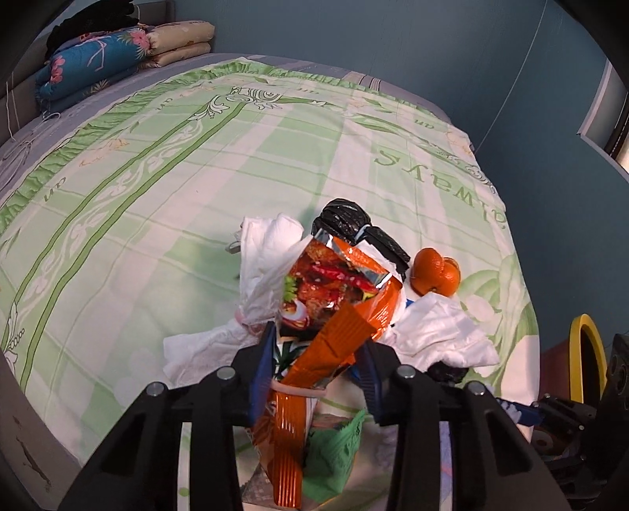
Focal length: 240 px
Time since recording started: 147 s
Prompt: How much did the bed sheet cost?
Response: I can't tell the sheet's price from the photo.

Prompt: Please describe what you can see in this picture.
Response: Two black gripper jaws are around a shiny orange food packet above a bed with a green and white patterned sheet, with crumpled white and black bags nearby, folded fabrics at the far left and a blue wall behind.

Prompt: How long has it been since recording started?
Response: 147 seconds.

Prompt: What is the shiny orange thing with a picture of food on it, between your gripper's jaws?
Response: It's a food packet or wrapper.

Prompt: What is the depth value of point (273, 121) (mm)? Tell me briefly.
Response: Looks like 409 mm.

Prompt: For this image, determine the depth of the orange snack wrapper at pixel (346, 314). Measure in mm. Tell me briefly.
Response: It's 85 mm away.

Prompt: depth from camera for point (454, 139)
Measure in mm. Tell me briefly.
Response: 580 mm or so.

